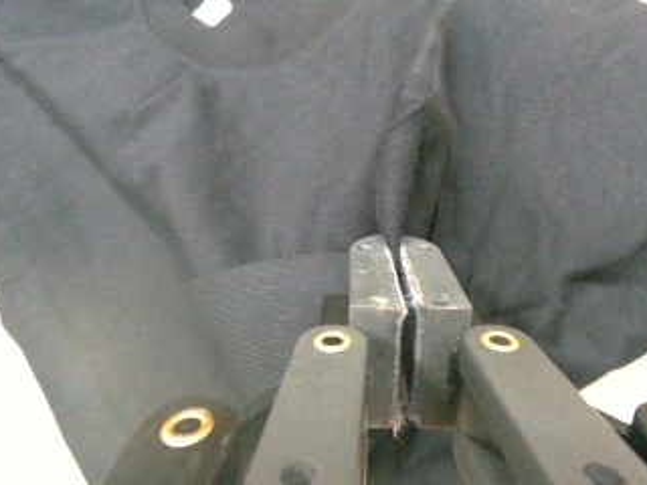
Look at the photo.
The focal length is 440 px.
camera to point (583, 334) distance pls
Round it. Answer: Estimated at 14 centimeters.
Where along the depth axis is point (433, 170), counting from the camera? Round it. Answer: It's about 16 centimeters away.
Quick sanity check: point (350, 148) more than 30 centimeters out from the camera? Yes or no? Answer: no
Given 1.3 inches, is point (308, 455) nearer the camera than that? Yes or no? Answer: no
